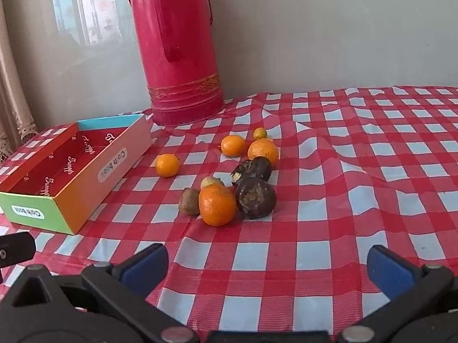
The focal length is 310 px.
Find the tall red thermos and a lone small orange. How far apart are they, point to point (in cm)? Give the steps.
Tall red thermos: at (179, 35), depth ≈ 48.8 cm
Lone small orange: at (167, 165), depth ≈ 40.1 cm
Offset across the image ≈ 23.7 cm
Depth offset = 48.8 - 40.1 = 8.7 cm
Distance = √(offset across the image² + depth offset²) = √(23.7² + 8.7²) = 25.2 cm
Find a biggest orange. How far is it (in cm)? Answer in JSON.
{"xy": [217, 204], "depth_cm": 30.1}
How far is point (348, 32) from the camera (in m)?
0.608
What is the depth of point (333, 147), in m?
0.423
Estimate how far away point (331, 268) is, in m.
0.254
